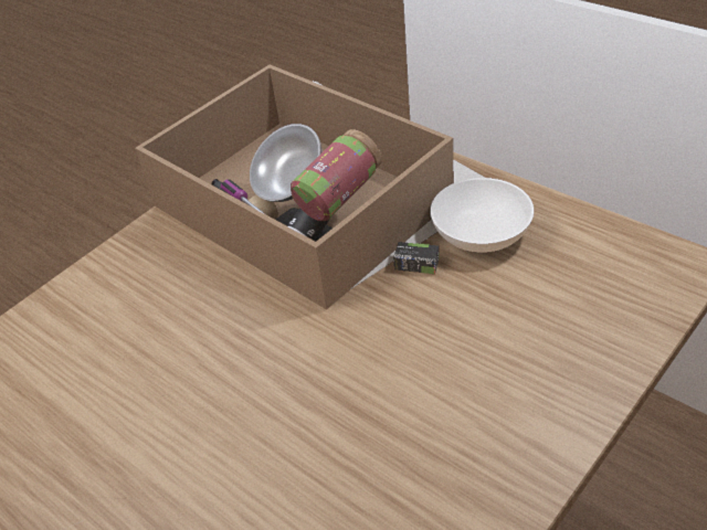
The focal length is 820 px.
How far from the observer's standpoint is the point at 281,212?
4.374 feet

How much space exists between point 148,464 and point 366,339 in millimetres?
327

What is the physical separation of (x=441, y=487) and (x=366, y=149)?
48.7 cm

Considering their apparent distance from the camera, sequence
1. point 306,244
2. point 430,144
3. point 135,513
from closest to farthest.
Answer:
point 135,513, point 306,244, point 430,144

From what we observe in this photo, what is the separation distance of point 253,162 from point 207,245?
0.493ft

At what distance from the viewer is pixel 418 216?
1256 millimetres

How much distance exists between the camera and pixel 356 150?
3.859ft

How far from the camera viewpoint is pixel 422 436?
3.293 ft

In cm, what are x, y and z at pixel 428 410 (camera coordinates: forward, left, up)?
(103.1, -9.3, -18.1)

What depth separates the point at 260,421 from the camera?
1.042 meters

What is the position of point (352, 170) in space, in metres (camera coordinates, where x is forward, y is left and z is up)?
(1.170, 0.001, 0.134)

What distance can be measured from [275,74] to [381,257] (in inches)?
16.81

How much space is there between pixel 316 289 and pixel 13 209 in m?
1.870

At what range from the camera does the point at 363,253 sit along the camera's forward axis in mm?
1183

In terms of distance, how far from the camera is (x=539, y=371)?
3.475 feet

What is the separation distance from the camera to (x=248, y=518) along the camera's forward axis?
3.098 feet

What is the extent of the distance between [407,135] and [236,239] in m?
0.312

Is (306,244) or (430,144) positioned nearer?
(306,244)

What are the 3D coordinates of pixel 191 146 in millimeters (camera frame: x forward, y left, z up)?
(1379, 272, 200)

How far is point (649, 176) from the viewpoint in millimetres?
1592

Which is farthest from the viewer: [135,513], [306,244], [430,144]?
[430,144]
